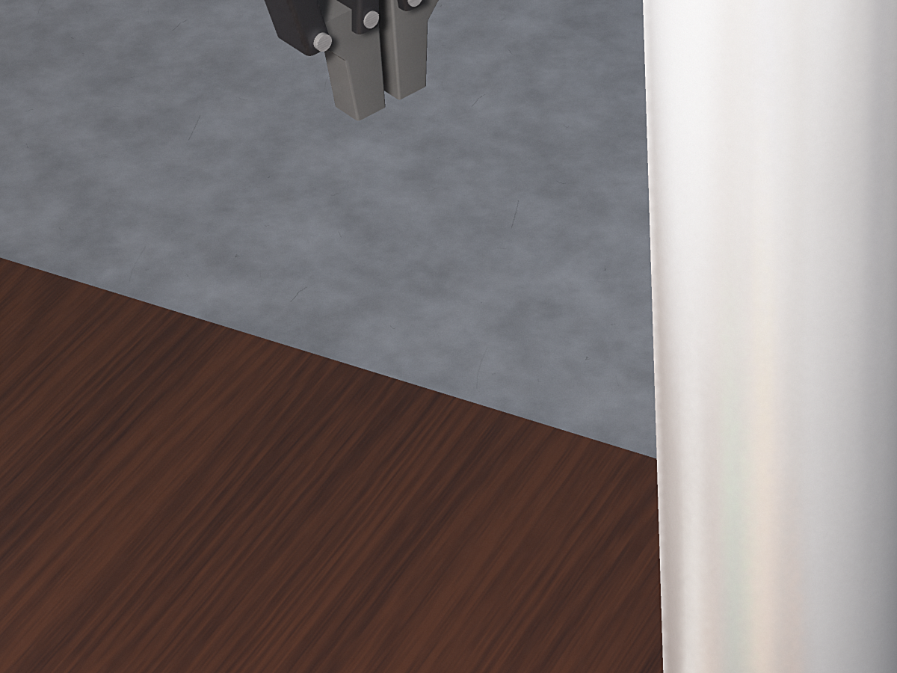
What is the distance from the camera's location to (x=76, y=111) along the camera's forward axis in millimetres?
2547

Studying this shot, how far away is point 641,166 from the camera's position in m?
2.429

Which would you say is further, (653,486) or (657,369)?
(653,486)

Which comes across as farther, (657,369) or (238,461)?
(238,461)

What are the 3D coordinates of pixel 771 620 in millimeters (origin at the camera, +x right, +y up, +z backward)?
(43, -37, -315)

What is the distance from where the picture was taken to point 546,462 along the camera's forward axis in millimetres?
915

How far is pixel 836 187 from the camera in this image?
28.2 centimetres

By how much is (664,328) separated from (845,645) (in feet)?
0.162

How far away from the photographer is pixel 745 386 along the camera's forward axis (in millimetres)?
298

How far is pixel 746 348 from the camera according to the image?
0.969 feet

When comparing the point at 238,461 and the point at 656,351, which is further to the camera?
the point at 238,461

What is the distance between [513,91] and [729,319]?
2269 millimetres

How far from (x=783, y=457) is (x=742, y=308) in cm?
2.2

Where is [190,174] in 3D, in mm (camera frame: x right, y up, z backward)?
(-264, 166, -2446)

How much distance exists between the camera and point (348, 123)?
8.240 ft

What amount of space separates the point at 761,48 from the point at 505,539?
617 millimetres

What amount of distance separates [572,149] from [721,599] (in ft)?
7.064

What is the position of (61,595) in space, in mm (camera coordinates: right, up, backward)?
(-140, -94, -867)

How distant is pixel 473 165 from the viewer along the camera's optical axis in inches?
96.08

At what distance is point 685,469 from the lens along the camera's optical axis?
1.024ft
